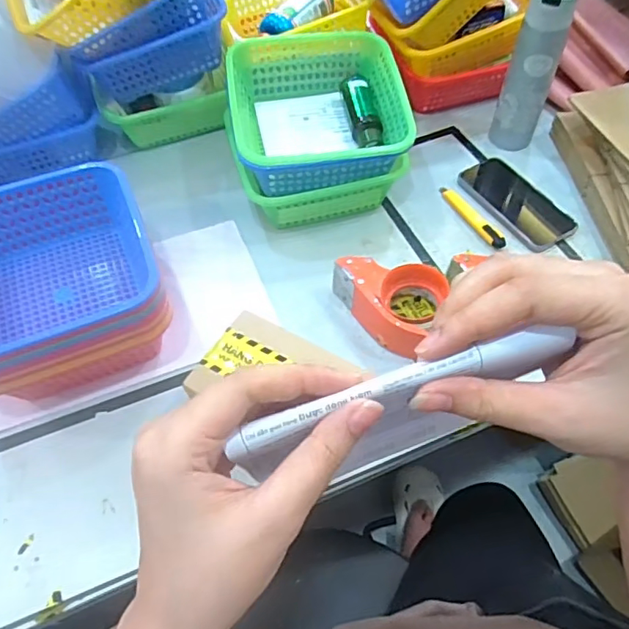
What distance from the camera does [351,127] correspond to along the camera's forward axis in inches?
29.88

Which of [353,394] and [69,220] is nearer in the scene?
[353,394]

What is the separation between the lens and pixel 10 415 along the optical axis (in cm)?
60.5

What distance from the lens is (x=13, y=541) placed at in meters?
0.527

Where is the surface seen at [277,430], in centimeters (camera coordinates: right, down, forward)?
(-1.4, 4.5, 20.7)

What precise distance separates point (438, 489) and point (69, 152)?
1000 mm

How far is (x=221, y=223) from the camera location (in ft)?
2.519

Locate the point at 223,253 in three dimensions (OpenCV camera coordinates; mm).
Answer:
(-124, -83, 731)

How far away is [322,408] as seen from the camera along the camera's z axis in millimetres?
208

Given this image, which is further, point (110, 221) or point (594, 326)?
point (110, 221)

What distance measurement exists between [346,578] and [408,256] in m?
0.400

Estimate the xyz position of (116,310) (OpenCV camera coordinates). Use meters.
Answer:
(-0.192, -0.004, 0.521)

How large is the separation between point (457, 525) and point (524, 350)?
22.16 inches

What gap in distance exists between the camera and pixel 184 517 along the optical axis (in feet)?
0.625

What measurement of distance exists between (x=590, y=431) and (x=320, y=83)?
694 mm

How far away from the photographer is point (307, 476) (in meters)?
0.199

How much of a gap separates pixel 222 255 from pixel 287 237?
0.307 feet

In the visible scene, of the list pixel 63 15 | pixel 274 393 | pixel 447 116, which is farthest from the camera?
pixel 447 116

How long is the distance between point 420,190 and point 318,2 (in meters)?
0.353

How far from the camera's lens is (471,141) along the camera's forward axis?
0.849 meters

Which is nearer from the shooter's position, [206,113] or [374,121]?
[374,121]

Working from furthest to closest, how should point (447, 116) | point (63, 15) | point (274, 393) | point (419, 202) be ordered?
point (447, 116) → point (419, 202) → point (63, 15) → point (274, 393)

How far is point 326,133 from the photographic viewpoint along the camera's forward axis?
76.2 cm
